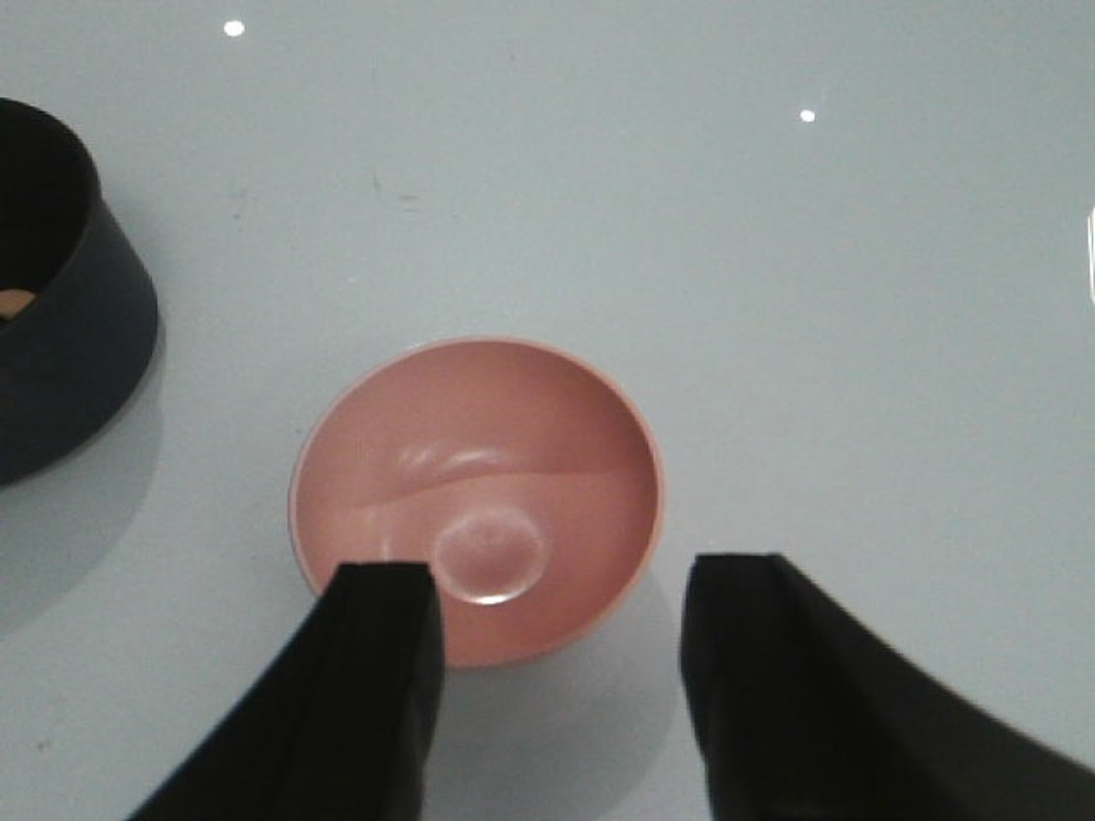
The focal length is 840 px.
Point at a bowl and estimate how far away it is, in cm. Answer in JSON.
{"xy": [488, 460], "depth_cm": 35.0}
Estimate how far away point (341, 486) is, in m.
0.327
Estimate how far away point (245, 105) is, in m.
0.521
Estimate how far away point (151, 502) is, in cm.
37.0
